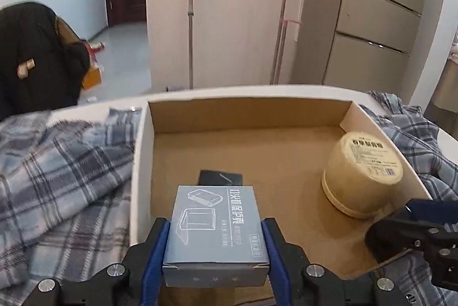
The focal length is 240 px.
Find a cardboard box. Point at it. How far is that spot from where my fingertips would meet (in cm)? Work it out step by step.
Where the fingertips would meet: at (215, 224), depth ≈ 13.1 cm
Cardboard box: at (216, 246), depth ≈ 10.2 cm
Forward = object depth - fingertip depth = 10.2 - 13.1 = -2.9 cm
Right of the fingertips ≈ 0.1 cm
Down from the fingertips ≈ 0.3 cm
Distance = √(forward² + right² + down²) = √((-2.9)² + 0.1² + 0.3²) = 2.9 cm
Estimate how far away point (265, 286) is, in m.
0.144
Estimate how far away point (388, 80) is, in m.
1.051
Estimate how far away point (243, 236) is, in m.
0.108
